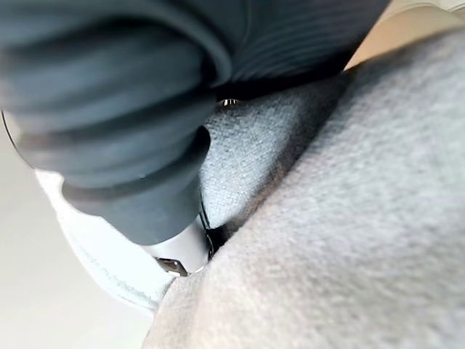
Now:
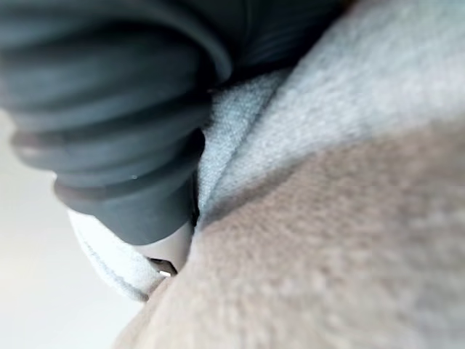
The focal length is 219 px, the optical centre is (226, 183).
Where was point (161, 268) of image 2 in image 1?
on the gripper
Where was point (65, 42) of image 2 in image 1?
on the gripper
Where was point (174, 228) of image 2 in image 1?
on the gripper
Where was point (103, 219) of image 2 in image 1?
on the gripper
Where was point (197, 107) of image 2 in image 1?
on the gripper
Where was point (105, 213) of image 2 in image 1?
on the gripper
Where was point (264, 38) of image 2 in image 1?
on the gripper
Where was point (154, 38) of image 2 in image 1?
on the gripper
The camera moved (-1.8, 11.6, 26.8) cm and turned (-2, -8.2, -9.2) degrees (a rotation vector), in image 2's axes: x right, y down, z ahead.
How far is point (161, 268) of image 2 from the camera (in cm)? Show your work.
Same point in image 1: it moves with the camera, so can't triangulate
Depth by eye ≈ 8.1 cm
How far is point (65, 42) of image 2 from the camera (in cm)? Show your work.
Same point in image 1: it moves with the camera, so can't triangulate
Depth by eye ≈ 3.3 cm
